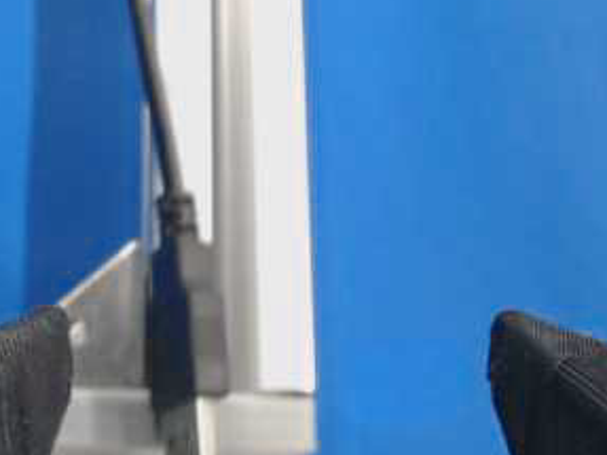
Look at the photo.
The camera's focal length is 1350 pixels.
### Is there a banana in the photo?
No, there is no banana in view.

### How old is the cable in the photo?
The photo can't show how old the cable is.

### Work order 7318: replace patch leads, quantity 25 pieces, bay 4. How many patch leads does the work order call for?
The work order calls for 25 pieces.

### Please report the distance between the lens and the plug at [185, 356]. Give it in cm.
23.0

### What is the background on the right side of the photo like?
A plain bright blue surface.

